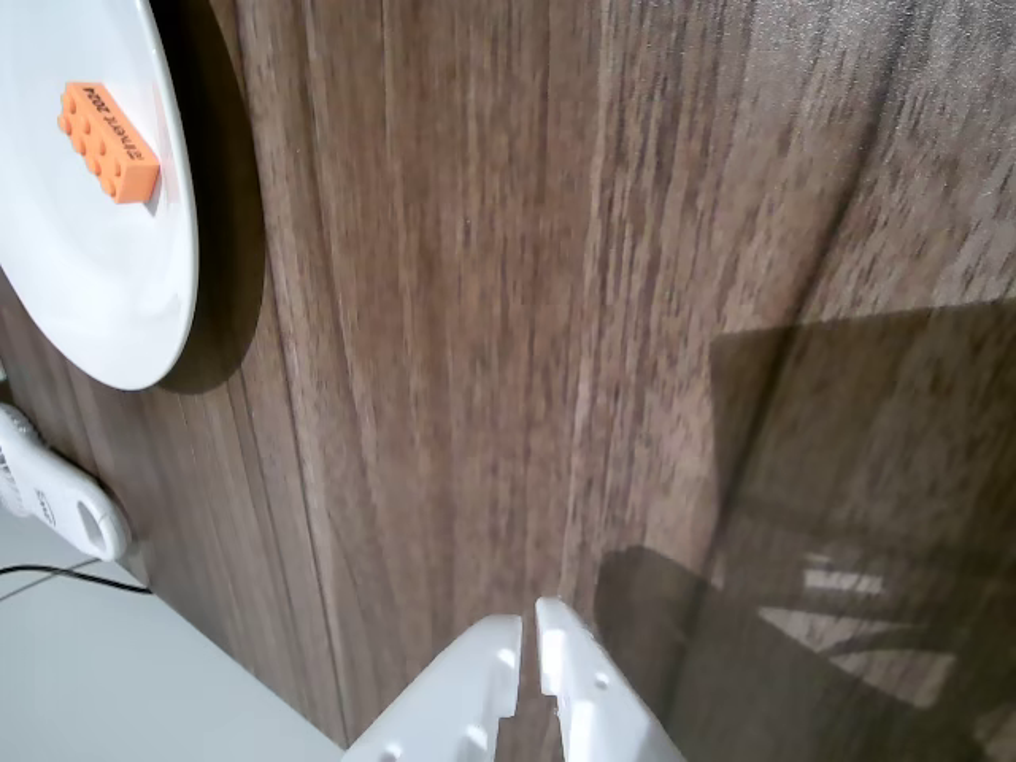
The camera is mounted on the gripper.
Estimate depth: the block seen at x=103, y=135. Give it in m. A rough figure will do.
0.17m
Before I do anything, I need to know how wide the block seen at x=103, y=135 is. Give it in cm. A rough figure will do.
2cm
